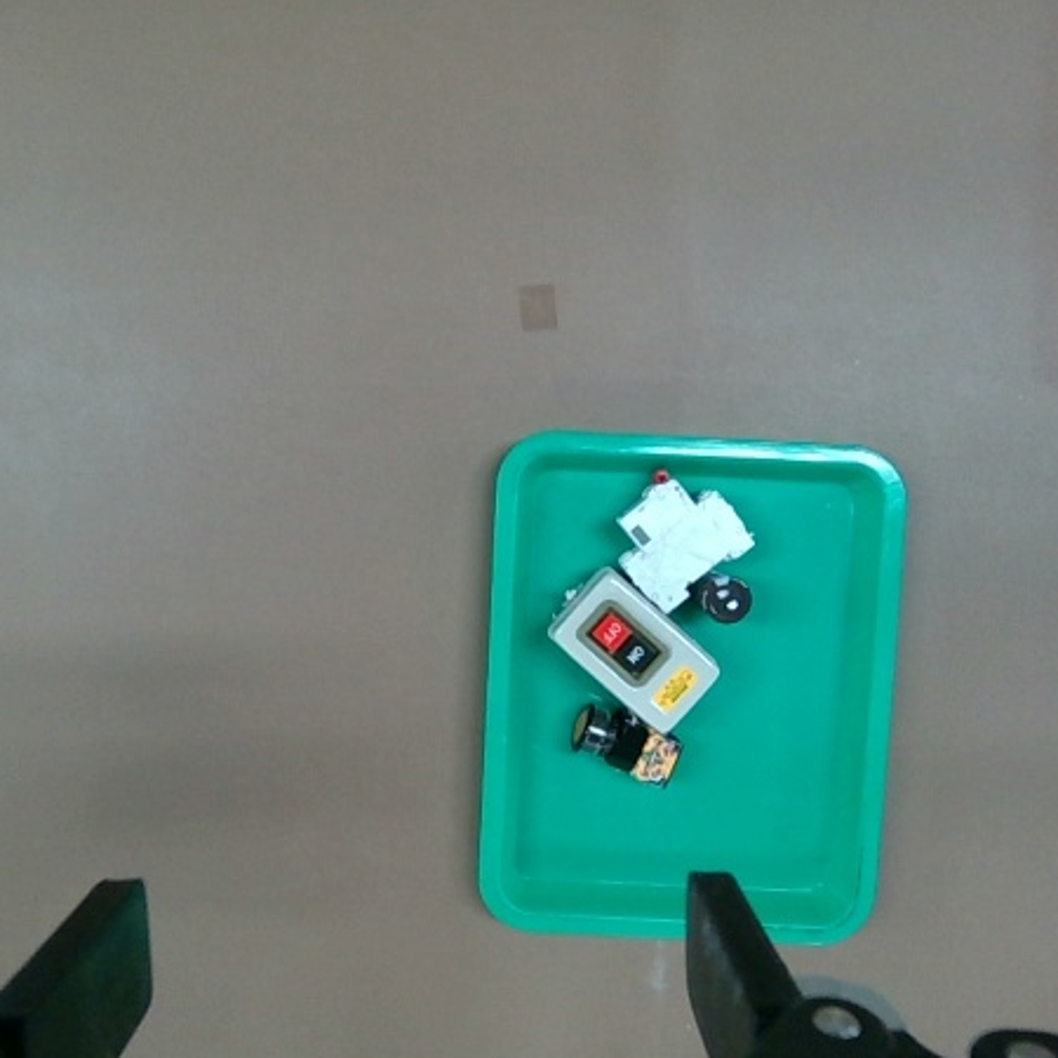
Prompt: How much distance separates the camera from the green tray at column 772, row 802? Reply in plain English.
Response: In camera coordinates, the green tray at column 772, row 802 has a depth of 621 mm.

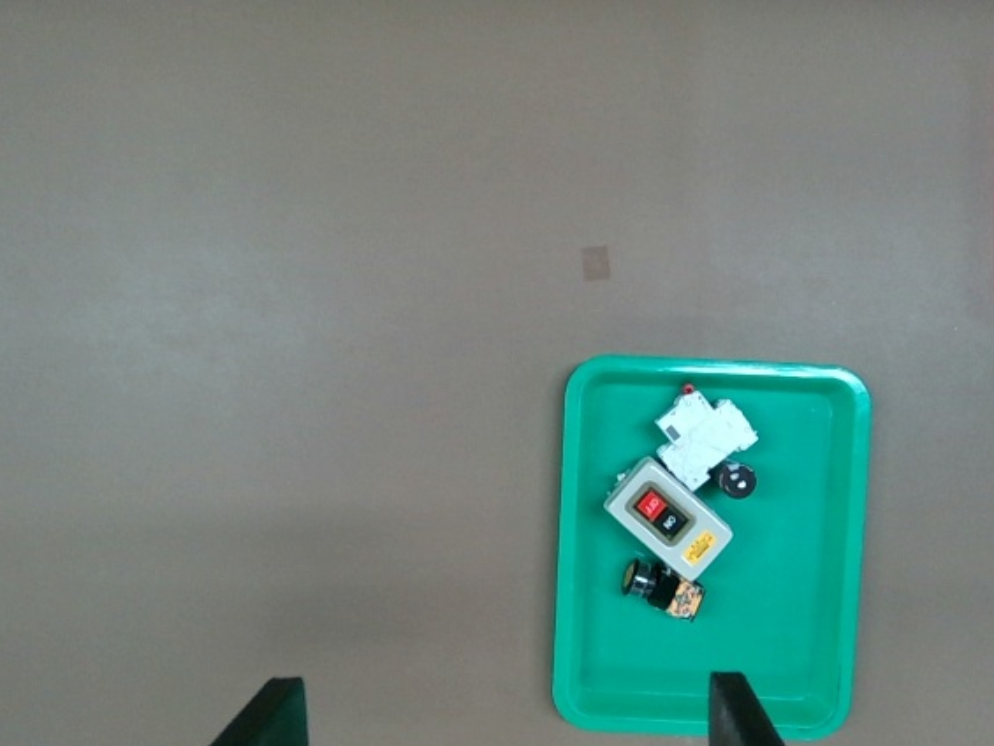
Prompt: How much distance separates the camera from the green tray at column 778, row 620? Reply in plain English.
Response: In camera coordinates, the green tray at column 778, row 620 has a depth of 619 mm.

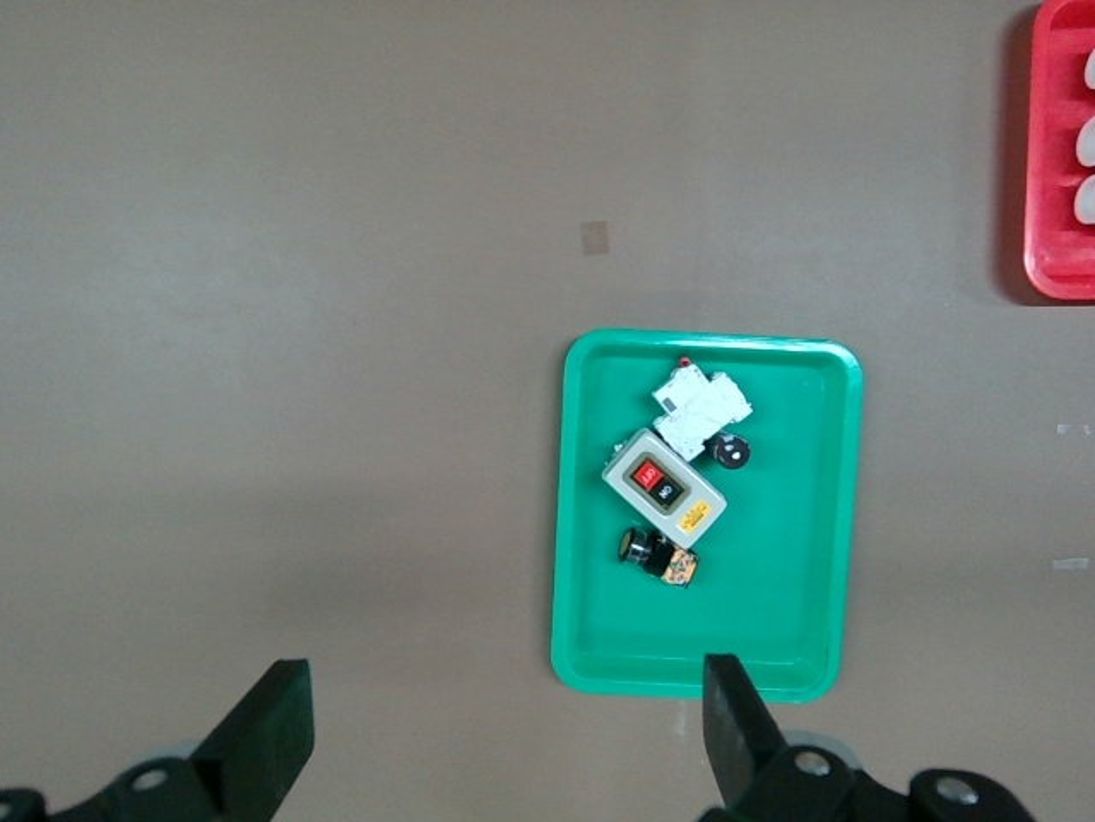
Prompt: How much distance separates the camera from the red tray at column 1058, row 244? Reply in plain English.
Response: In camera coordinates, the red tray at column 1058, row 244 has a depth of 591 mm.

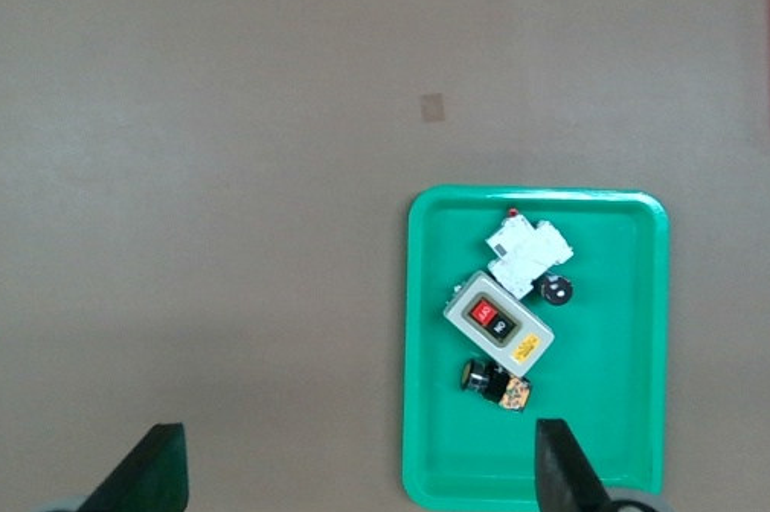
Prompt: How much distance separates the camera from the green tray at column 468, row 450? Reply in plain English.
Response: In camera coordinates, the green tray at column 468, row 450 has a depth of 622 mm.

